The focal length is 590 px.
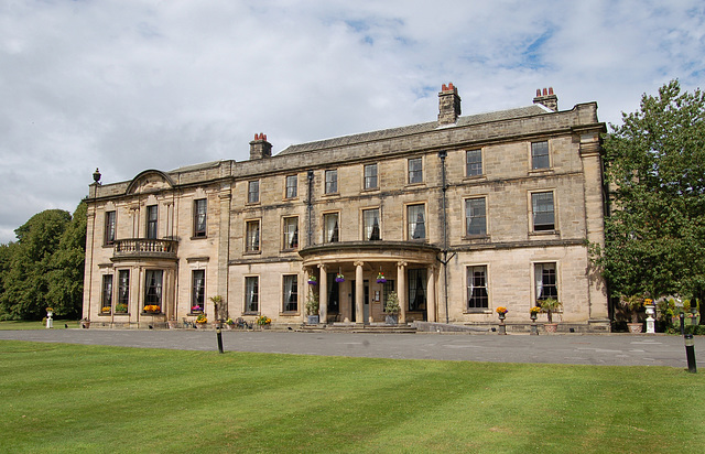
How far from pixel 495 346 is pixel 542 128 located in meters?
13.7

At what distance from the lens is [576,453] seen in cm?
592

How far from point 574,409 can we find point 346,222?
79.0 ft

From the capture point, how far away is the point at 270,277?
33375 millimetres

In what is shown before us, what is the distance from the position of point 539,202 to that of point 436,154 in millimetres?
5601

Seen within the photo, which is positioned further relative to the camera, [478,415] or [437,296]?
[437,296]

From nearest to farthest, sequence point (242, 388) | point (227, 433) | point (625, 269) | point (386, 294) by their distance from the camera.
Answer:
point (227, 433), point (242, 388), point (625, 269), point (386, 294)

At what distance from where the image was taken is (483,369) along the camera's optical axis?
1157cm

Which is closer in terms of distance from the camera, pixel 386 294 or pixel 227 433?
pixel 227 433

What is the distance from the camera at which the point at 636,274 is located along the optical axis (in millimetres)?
24422

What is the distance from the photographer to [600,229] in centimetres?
2530

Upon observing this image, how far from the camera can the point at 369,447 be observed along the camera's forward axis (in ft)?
20.2

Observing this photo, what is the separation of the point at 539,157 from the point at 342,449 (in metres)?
23.5

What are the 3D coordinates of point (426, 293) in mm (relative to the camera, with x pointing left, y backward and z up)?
(-3645, -28891, -3267)

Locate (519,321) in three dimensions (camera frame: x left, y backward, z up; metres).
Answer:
(-7.54, -26.62, -4.25)

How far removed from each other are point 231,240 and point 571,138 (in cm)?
1962

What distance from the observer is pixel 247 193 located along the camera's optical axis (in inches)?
1379

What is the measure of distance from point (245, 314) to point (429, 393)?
26.0m

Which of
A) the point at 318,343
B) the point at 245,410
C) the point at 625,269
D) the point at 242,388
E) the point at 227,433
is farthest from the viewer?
the point at 625,269

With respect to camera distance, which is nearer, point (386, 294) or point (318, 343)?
point (318, 343)

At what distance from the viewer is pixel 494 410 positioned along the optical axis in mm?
7754

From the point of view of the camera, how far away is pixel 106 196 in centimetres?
4041

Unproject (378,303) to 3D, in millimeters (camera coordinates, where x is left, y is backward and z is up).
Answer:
(-1322, -30109, -3911)
